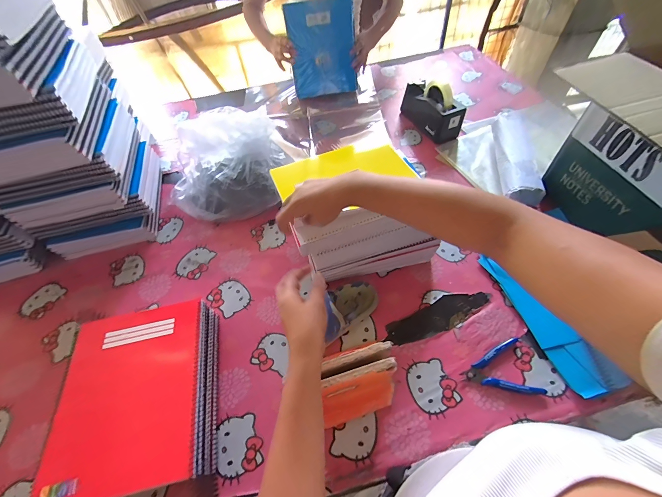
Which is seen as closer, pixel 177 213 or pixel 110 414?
pixel 110 414

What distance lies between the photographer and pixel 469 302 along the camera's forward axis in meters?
0.561

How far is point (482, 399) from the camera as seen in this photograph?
467 millimetres

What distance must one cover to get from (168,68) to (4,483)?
1.730 metres

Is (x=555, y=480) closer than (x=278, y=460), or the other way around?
(x=555, y=480)

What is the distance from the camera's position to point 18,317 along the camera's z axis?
2.025 feet

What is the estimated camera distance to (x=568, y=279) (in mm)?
250

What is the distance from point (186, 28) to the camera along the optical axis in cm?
146.9

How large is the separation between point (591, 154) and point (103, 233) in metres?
1.040

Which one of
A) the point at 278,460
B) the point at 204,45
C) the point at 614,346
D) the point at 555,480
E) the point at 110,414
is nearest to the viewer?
the point at 555,480

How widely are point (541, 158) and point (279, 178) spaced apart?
2.441 ft

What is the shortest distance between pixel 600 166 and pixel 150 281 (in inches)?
37.05

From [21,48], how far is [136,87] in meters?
1.494

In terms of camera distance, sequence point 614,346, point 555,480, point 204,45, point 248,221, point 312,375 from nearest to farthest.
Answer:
point 555,480, point 614,346, point 312,375, point 248,221, point 204,45

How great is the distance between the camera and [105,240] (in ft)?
2.257

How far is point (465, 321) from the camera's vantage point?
1.780 feet

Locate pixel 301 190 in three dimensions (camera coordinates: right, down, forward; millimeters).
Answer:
(-41, -83, 418)

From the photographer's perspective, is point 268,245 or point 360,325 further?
point 268,245

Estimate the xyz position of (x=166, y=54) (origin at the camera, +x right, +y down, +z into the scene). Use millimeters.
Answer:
(-827, -974, 1483)

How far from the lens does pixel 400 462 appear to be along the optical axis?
1.388ft

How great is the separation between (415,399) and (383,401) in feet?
0.166

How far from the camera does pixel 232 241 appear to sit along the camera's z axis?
2.256ft

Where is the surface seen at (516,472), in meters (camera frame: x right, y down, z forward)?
(0.132, 0.159, 0.209)
